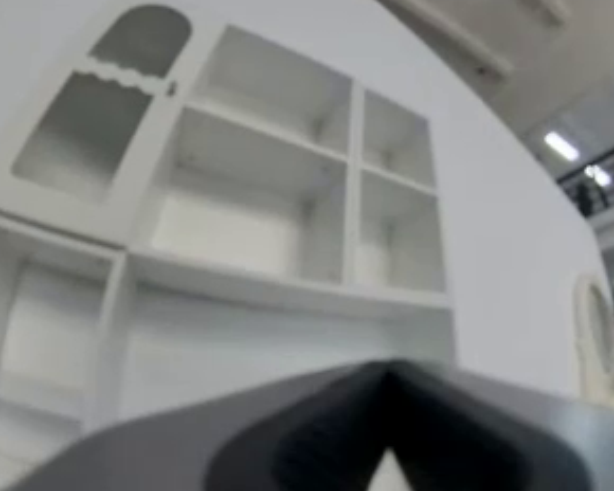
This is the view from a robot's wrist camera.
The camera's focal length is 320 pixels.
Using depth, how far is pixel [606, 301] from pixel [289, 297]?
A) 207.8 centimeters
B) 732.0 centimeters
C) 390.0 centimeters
A
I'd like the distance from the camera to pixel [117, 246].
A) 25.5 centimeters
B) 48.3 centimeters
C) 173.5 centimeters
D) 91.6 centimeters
B
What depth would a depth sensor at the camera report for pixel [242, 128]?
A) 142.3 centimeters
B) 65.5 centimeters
B
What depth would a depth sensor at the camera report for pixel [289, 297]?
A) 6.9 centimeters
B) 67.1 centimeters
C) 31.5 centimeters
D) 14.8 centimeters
B
